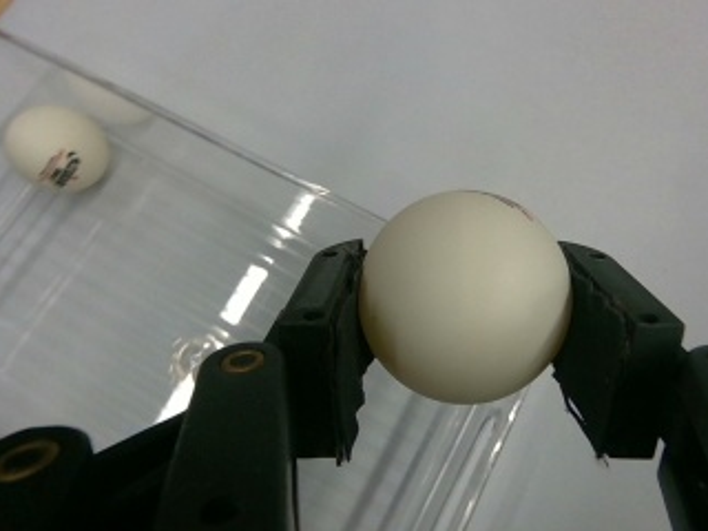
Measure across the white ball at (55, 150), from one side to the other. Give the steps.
Physical size: about 3.7 cm
Opposite edges: (44, 185), (69, 110)
Size in pixels = sqrt((69 - 44)^2 + (185 - 110)^2) = 79 px
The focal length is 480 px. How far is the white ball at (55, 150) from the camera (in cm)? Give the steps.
Distance from the camera = focal length * physical size / size in pixels = 480 * 3.7 / 79 = 22.5 cm
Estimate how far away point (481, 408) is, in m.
0.229
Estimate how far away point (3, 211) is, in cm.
24.5
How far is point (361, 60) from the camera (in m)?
0.272
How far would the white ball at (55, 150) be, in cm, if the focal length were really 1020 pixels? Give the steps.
Distance from the camera = focal length * physical size / size in pixels = 1020 * 3.7 / 79 = 47.8 cm
